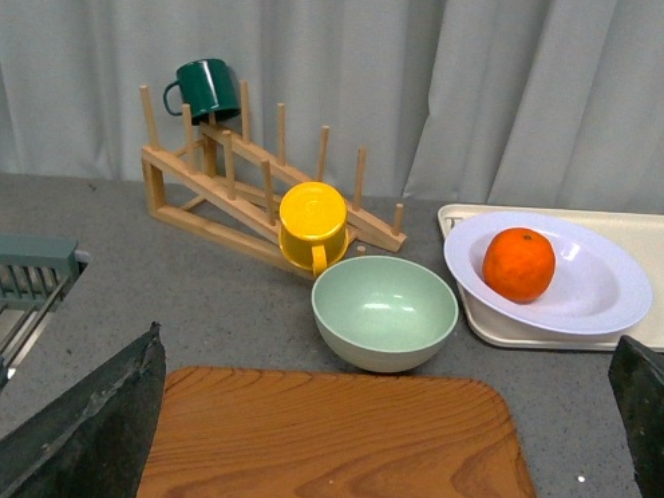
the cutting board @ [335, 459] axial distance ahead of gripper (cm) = 19.7
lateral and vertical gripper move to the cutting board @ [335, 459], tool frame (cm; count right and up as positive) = -0.9, -27.5
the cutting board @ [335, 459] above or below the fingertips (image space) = below
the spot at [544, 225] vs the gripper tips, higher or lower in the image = higher
